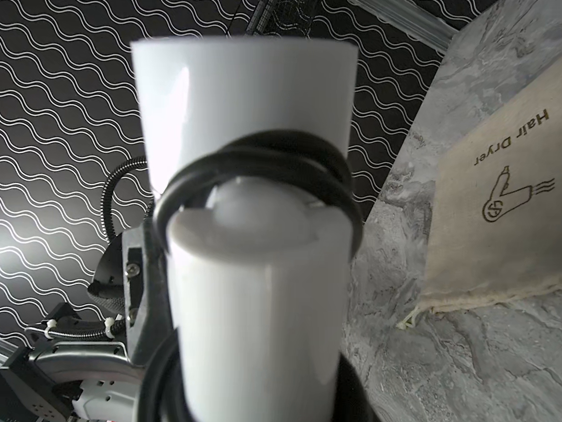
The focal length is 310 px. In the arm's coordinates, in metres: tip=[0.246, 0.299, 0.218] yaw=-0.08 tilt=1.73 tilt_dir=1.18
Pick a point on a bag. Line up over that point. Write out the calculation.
Bag: pixel (540, 189)
Spot straight below the gripper: below the picture
Offset right in the picture ≈ 0.162 m
Offset up in the picture ≈ 0.201 m
Picture right, in the arm's axes = (cos(yaw), sin(yaw)) = (cos(-0.08), sin(-0.08)) = (0.997, -0.080)
Picture up, in the arm's axes = (-sin(yaw), cos(yaw)) = (0.080, 0.997)
Move = offset right × picture right + offset up × picture up = 0.162 × (0.997, -0.080) + 0.201 × (0.080, 0.997) = (0.178, 0.187) m
Target = tip + move = (0.246, 0.299) + (0.178, 0.187) = (0.424, 0.486) m
Length of the move = √(0.178² + 0.187²) = 0.258 m
Already lined up (within 0.02 m)? 0.258 ≥ 0.02, so no
